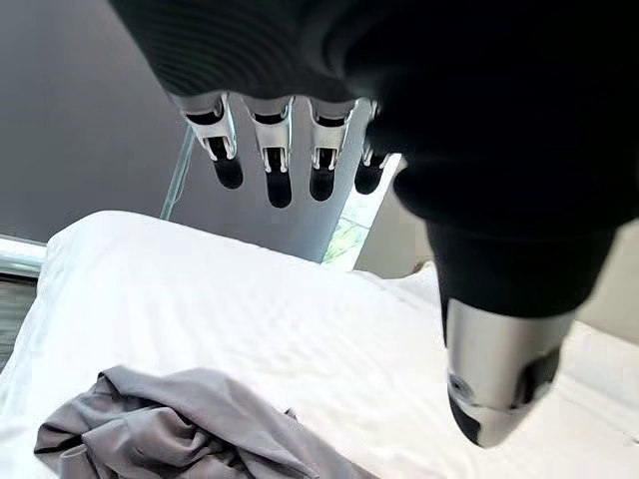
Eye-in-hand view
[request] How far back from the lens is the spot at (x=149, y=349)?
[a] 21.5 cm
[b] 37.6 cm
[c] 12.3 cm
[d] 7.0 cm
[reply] [b]
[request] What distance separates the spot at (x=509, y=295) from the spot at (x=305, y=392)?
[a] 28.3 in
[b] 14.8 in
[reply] [b]
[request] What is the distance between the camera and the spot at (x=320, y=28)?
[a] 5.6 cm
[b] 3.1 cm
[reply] [a]
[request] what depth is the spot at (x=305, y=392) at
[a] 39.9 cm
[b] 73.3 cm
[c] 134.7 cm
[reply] [a]
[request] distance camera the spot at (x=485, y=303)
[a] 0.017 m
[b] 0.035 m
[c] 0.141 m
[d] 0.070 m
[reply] [d]
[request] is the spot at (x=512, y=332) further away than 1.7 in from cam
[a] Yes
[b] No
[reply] [a]
